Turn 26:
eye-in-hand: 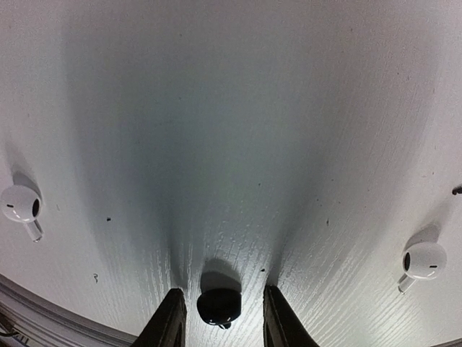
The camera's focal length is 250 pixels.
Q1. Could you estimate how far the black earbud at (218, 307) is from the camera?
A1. Approximately 9 centimeters.

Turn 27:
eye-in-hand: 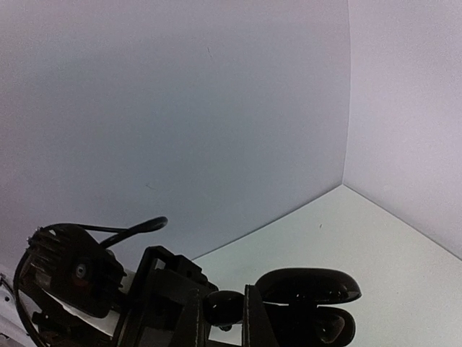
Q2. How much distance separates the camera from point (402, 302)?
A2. That's 37 centimeters.

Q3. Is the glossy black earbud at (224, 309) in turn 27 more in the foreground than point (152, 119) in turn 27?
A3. Yep.

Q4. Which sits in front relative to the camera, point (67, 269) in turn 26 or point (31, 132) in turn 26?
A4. It looks like point (31, 132) in turn 26 is nearer.

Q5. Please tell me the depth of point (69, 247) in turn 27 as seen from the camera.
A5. About 10 centimeters from the camera.

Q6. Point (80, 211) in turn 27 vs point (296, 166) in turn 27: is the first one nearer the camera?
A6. Yep.

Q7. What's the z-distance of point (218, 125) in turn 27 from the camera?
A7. 47 centimeters.

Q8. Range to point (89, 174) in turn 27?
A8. Maybe 38 centimeters.

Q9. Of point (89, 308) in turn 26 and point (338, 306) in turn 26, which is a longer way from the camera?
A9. Point (89, 308) in turn 26 is the farther one.

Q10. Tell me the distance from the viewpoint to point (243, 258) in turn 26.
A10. It's roughly 8 centimeters from the lens.

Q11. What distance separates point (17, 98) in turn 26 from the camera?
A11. Point (17, 98) in turn 26 sits about 6 centimeters away.

